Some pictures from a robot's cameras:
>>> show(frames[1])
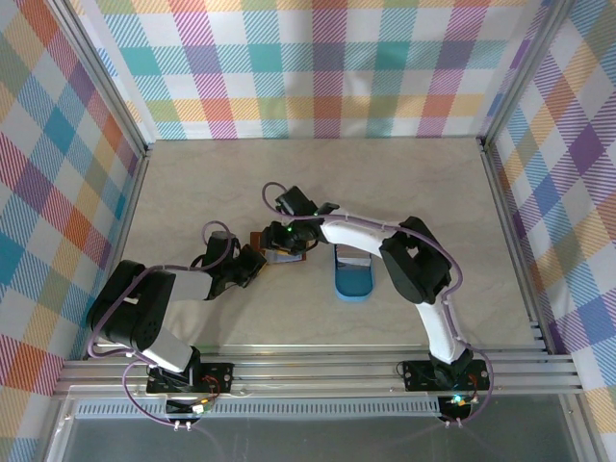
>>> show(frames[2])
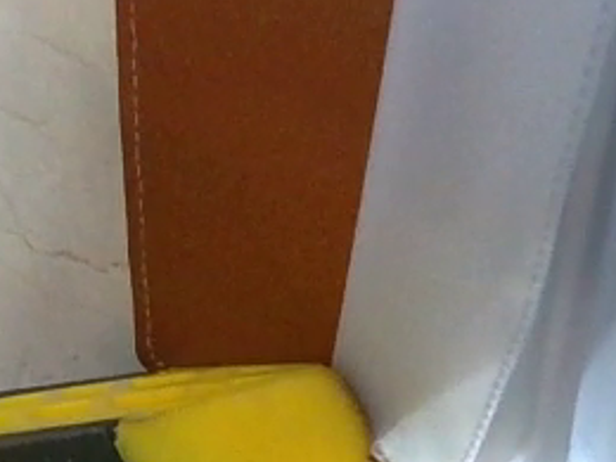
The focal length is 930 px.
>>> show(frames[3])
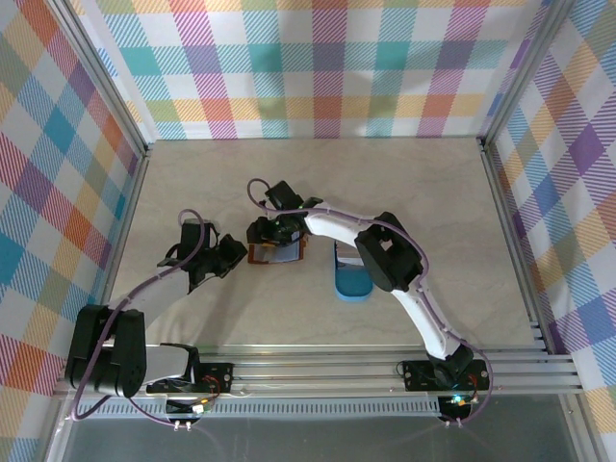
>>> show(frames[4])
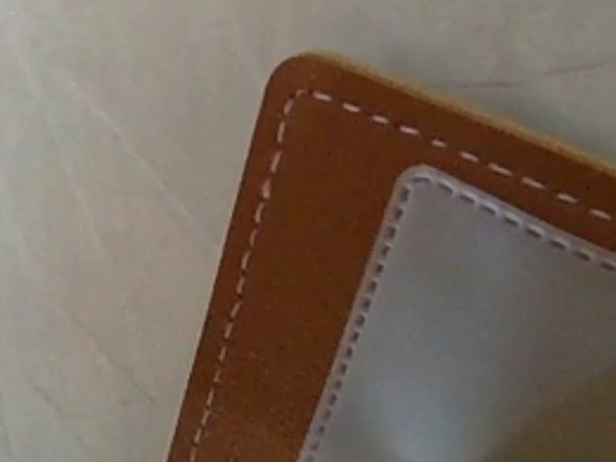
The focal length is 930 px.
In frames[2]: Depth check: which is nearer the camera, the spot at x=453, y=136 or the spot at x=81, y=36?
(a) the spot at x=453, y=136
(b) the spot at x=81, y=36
a

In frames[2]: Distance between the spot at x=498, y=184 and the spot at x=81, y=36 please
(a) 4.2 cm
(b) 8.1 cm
b

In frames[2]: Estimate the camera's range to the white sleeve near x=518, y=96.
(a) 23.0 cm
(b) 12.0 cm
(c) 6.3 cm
b

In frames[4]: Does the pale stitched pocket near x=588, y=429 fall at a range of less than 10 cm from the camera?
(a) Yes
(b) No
a

